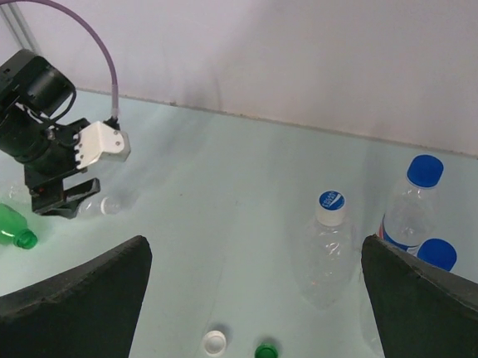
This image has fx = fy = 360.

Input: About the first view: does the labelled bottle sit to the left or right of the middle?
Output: right
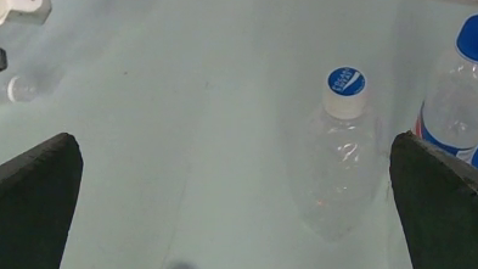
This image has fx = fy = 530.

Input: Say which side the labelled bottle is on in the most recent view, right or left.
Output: right
